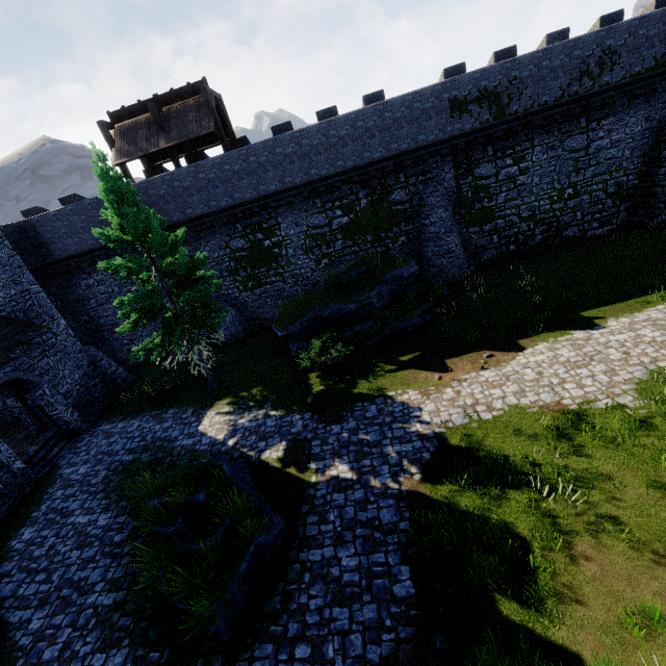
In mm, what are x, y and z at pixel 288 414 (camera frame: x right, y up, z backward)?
(-1727, -3189, -13000)

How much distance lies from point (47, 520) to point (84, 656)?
617 centimetres

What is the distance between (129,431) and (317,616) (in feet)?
41.5

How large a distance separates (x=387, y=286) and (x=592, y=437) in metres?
10.6

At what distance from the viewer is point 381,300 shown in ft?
54.8

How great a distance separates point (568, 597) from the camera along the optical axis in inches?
235

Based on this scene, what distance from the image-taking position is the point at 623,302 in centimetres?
1373

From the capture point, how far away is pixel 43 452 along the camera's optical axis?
15.4 metres

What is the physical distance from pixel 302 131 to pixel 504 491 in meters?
18.3

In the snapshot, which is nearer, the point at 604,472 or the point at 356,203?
the point at 604,472

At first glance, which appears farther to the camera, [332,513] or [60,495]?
[60,495]

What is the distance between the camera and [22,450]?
51.7ft

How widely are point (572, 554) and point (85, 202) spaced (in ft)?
83.2

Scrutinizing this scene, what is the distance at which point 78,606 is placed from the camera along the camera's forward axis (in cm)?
860

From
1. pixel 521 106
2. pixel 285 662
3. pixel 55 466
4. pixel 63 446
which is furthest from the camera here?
pixel 521 106

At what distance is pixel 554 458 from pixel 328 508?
237 inches

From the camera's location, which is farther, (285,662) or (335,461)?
(335,461)

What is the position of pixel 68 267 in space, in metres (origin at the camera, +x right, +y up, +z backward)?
(-16.65, 4.09, -20.94)

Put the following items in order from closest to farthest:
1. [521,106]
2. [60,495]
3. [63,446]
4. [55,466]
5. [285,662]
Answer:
[285,662] < [60,495] < [55,466] < [63,446] < [521,106]

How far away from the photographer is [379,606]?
21.8ft

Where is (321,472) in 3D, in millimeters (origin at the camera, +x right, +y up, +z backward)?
(-362, -4239, -10086)

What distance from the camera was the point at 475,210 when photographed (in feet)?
65.6

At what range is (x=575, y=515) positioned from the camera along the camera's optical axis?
7148 millimetres
